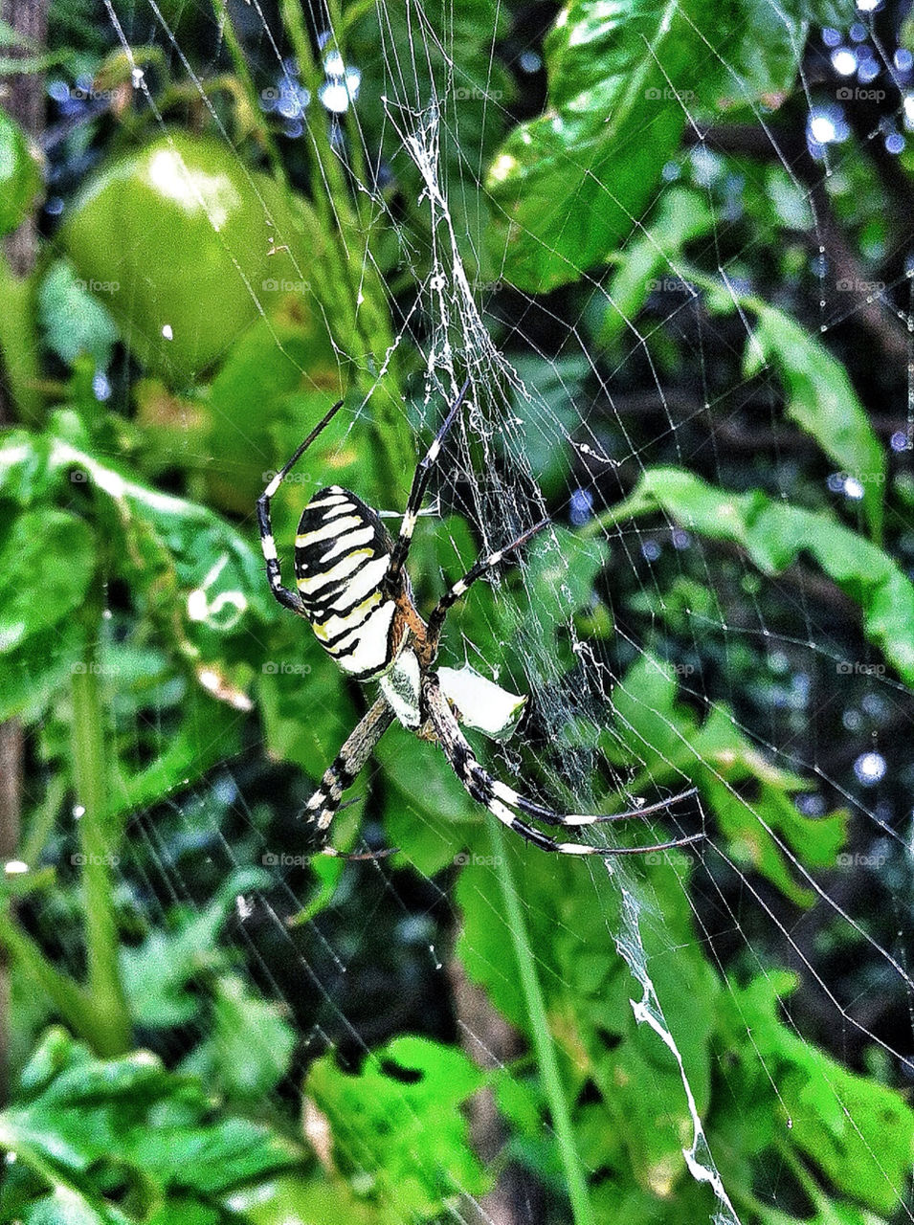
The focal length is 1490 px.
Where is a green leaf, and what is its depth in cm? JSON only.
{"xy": [602, 1000], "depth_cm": 32.1}
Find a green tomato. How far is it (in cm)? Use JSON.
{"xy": [184, 249], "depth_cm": 34.1}
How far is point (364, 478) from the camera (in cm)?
34.4
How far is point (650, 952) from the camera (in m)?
0.316
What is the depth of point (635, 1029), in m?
0.317
